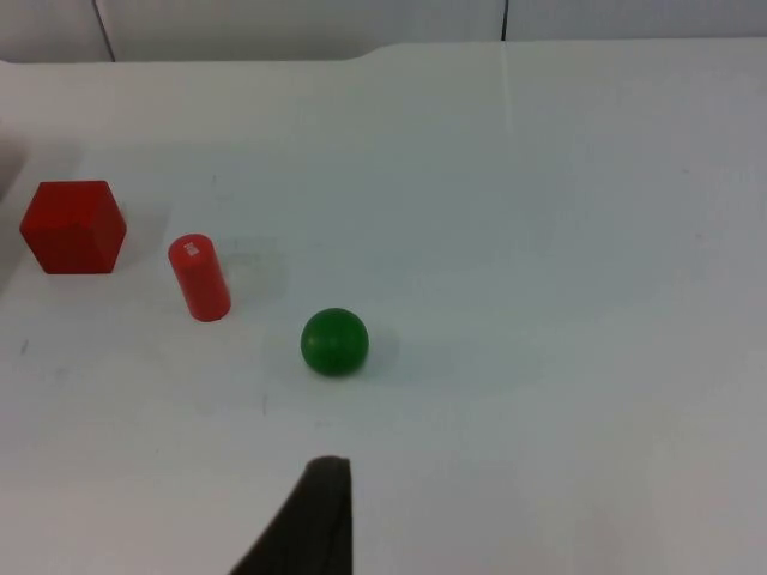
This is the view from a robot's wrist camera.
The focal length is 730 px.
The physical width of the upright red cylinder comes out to 2.8 centimeters.
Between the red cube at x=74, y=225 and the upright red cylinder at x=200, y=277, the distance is 10.5 centimeters.
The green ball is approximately 4.3 centimeters in width.
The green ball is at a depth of 45.5 centimeters.
